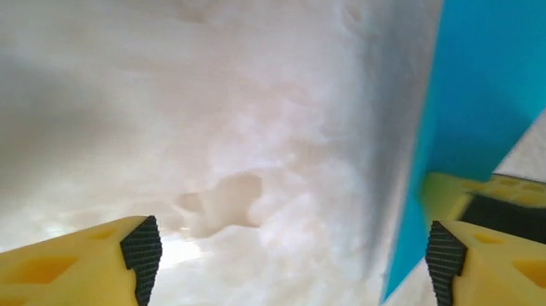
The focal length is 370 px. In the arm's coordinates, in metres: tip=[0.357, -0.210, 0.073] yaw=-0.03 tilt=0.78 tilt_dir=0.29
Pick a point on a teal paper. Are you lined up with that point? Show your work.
Teal paper: pixel (513, 42)
Going straight down, the gripper lands at: (184, 168)
Offset right in the image ≈ 0.137 m
Offset up in the image ≈ 0.044 m
Image right, in the arm's axes = (cos(yaw), sin(yaw)) = (cos(-0.03), sin(-0.03)) = (1.000, -0.030)
Image up, in the arm's axes = (-sin(yaw), cos(yaw)) = (0.030, 1.000)
Move = offset right * image right + offset up * image up = 0.137 * (1.000, -0.030) + 0.044 * (0.030, 1.000) = (0.138, 0.040) m
Goal = tip + move = (0.357, -0.210) + (0.138, 0.040) = (0.495, -0.170) m
Length of the move = sqrt(0.138^2 + 0.040^2) = 0.144 m
Lined up (within 0.02 m)? 0.144 >= 0.02, so no
